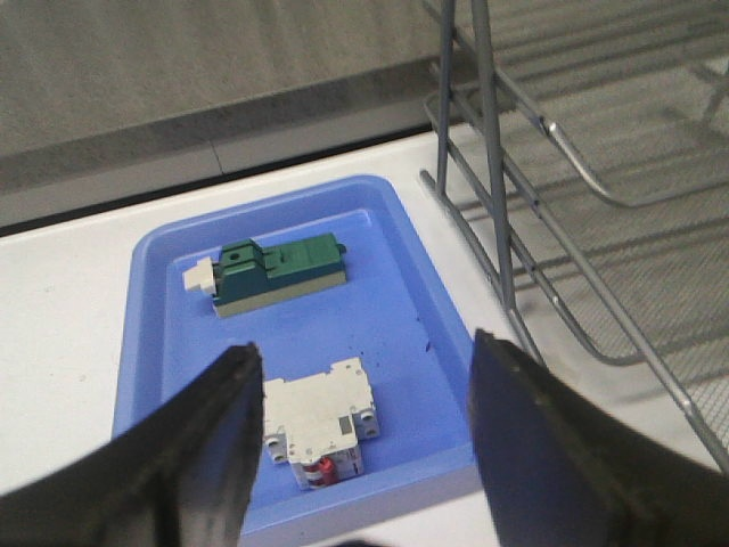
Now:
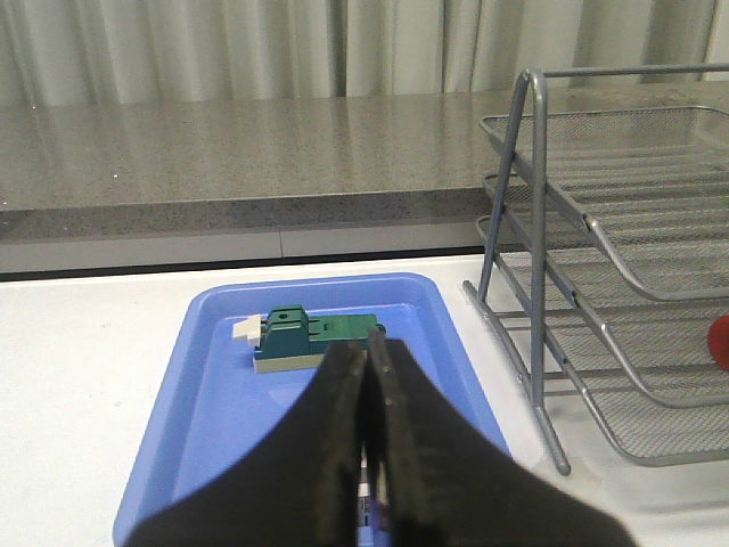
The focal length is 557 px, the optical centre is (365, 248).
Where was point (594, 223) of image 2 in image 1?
[552, 127]
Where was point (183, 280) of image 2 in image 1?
[121, 220]
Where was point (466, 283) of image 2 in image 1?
[423, 173]
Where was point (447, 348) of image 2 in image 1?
[411, 259]
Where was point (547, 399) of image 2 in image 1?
[518, 295]
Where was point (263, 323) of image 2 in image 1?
[215, 265]
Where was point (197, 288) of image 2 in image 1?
[138, 230]
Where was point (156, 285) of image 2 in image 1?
[93, 231]
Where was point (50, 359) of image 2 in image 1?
[0, 340]
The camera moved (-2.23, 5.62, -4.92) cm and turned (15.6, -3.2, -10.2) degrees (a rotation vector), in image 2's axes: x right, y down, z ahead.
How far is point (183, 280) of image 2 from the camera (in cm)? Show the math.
Match in image 1: (121, 220)
Lens distortion: small
Corrected for the turn = (121, 220) rotated by (-15.6, 3.2, 10.2) degrees = (150, 332)
Disparity in y = 332 - 280 = 52 px
Pixels from centre = 332 - 248 = 84 px
Depth = (focal length * move down - pixels from centre * move ahead) / disparity = (557 * 5.62 - 84 * (-4.92)) / 52 = (3130.34 - (-413.28)) / 52 = 3543.62 / 52 = 68.1 cm
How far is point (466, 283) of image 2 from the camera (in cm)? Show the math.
Match in image 1: (423, 173)
Lens distortion: small
Corrected for the turn = (423, 173) rotated by (-15.6, 3.2, 10.2) degrees = (454, 339)
Disparity in y = 339 - 283 = 56 px
Pixels from centre = 339 - 248 = 91 px
Depth = (focal length * move down - pixels from centre * move ahead) / disparity = (557 * 5.62 - 91 * (-4.92)) / 56 = (3130.34 - (-447.72)) / 56 = 3578.06 / 56 = 63.9 cm
